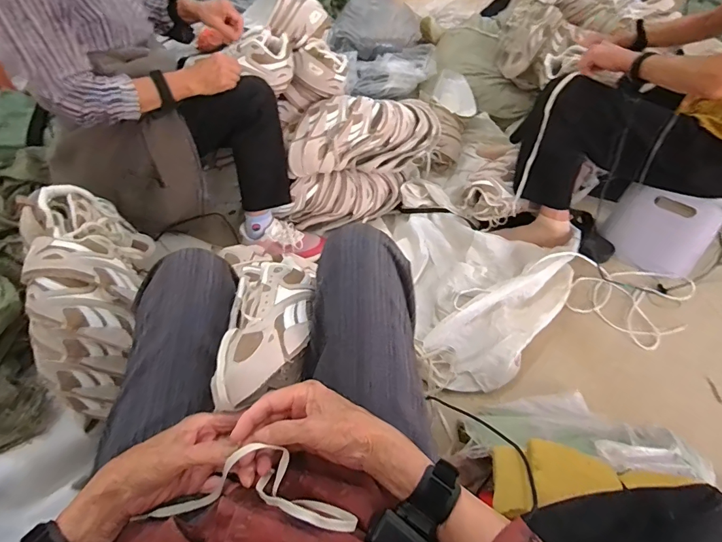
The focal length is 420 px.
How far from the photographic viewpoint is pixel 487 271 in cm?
101.3

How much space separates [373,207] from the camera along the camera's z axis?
1103 millimetres

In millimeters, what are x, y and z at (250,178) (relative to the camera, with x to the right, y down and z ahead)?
(-259, -219, 979)

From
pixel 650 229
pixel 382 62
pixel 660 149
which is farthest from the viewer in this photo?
pixel 382 62

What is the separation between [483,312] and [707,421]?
470 mm

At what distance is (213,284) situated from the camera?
56.1cm

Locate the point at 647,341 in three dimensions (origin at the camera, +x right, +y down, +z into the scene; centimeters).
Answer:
(63.6, 15.5, 93.9)

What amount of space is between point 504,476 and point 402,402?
22.6 centimetres

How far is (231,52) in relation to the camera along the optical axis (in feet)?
2.933

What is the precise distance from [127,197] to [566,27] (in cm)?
126.3

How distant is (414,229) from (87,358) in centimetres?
75.7

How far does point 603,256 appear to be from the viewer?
108.3 centimetres

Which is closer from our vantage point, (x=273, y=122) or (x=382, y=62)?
(x=273, y=122)

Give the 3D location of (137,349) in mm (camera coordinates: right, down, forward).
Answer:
(-263, 92, 497)

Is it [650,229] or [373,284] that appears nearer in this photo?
[373,284]

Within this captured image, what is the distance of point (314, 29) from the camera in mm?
975

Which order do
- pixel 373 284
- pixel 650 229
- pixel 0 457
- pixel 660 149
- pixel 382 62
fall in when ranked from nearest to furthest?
pixel 373 284 → pixel 0 457 → pixel 660 149 → pixel 650 229 → pixel 382 62

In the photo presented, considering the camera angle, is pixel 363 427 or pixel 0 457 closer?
pixel 363 427

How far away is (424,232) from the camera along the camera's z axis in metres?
1.113

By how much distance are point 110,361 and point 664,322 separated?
1.122 meters

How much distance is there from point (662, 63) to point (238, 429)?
92.1 centimetres

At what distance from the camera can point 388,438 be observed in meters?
0.402

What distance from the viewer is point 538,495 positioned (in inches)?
20.21
